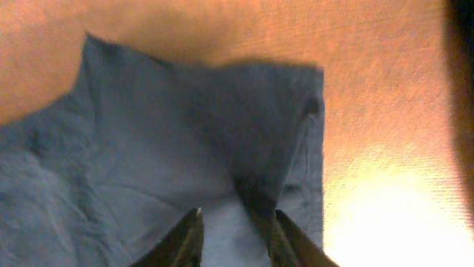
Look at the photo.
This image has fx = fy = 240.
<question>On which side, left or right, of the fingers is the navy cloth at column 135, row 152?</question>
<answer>Left, that's it.</answer>
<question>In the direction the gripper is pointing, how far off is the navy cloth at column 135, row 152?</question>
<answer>146 mm along the approach axis.</answer>
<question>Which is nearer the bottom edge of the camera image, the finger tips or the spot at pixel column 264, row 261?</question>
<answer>The spot at pixel column 264, row 261 is closer to the bottom edge than the finger tips.</answer>
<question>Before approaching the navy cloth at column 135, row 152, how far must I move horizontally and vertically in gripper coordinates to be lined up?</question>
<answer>Shift 104 mm left and 51 mm down.</answer>
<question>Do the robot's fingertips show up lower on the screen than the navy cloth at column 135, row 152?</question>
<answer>Yes.</answer>
